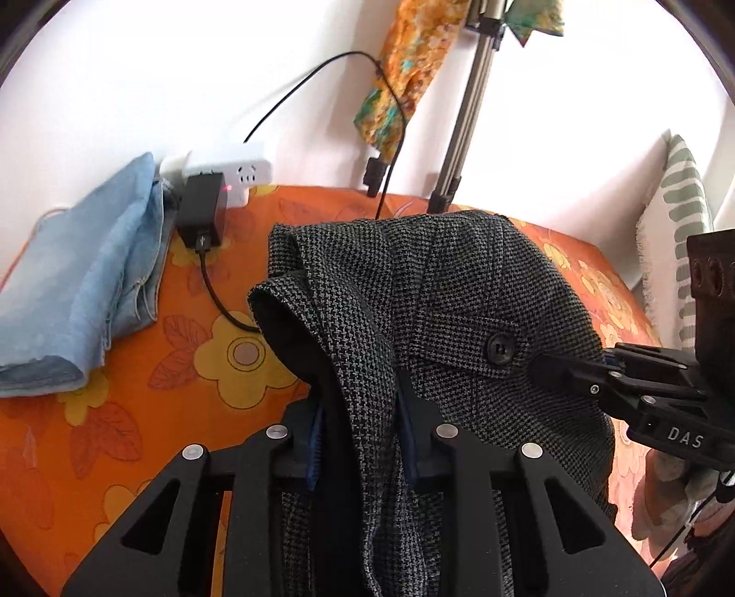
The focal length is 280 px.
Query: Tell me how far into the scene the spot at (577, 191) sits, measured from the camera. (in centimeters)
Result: About 39.6 centimeters from the camera.
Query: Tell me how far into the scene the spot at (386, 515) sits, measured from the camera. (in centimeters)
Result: About 8.6 centimeters from the camera.
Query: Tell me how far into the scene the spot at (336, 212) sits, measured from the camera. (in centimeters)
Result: About 30.8 centimeters from the camera.
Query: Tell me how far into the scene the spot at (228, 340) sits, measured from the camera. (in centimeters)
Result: About 18.1 centimeters from the camera.
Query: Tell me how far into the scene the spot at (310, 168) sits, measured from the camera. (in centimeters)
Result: About 31.9 centimeters from the camera.
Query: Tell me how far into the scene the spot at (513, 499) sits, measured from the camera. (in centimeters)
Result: About 5.6 centimeters from the camera.
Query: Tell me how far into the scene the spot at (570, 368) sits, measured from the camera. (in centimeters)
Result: Roughly 11.2 centimeters.
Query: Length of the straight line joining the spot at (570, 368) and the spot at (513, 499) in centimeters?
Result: Just about 8.7 centimeters.
